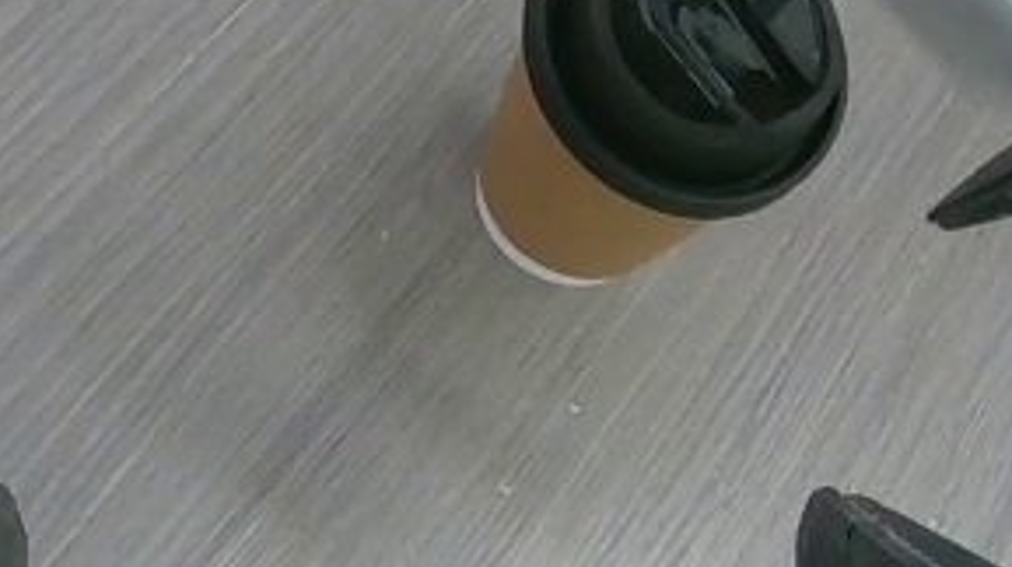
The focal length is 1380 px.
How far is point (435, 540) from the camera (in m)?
0.395
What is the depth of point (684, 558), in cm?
41.4
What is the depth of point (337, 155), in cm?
42.6
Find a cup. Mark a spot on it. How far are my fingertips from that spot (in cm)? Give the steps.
Where the fingertips would meet: pixel (406, 519), depth ≈ 14.9 cm
Cup: pixel (663, 106), depth ≈ 33.8 cm
Forward = object depth − fingertip depth = 33.8 − 14.9 = 18.9 cm
Right of the fingertips ≈ 5.9 cm
Down from the fingertips ≈ -7.8 cm
Distance = √(forward² + right² + down²) = √(18.9² + 5.9² + (-7.8)²) = 21.3 cm
